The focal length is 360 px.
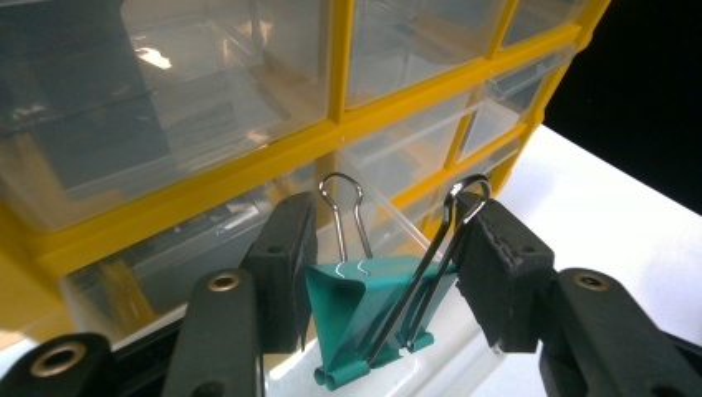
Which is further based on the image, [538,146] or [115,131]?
[538,146]

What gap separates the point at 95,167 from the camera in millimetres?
110

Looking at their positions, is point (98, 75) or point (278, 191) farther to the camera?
point (278, 191)

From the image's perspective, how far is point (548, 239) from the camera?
0.411 meters

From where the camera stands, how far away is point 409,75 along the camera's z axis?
0.185m

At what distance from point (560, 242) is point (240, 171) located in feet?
1.298

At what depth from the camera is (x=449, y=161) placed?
288 millimetres

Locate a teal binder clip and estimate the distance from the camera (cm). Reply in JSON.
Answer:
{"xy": [365, 318], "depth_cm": 8.1}

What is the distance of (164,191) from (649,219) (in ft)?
1.788

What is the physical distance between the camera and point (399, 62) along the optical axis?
0.173 meters

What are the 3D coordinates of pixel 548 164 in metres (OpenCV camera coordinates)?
(0.275, -0.048, 0.498)

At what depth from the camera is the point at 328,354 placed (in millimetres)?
82

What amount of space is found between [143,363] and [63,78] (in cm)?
7.6

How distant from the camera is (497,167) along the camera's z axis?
1.326 feet

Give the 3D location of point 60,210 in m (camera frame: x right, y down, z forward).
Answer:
(-0.090, 0.004, 0.110)

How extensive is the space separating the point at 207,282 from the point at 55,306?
0.086 metres

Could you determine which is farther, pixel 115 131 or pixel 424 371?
pixel 424 371

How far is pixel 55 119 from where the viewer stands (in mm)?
96
